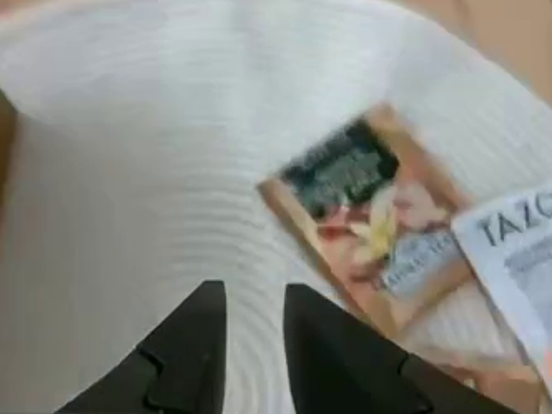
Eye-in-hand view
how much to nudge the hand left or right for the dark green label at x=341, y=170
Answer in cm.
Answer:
4.0 centimetres to the right
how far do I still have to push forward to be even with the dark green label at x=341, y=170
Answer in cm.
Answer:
Around 11.4 centimetres
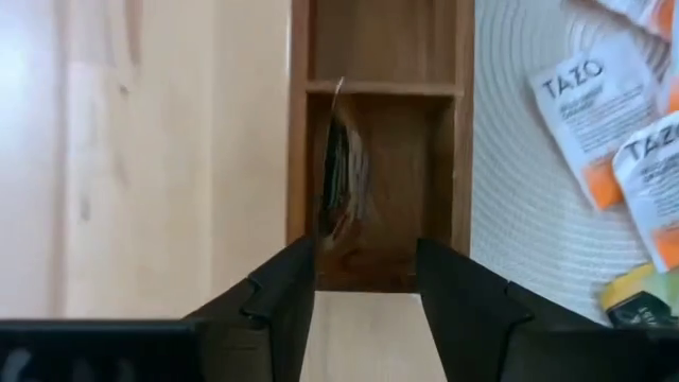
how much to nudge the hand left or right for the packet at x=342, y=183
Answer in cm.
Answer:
1.0 centimetres to the left
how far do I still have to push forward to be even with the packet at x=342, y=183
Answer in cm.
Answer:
Around 5.9 centimetres
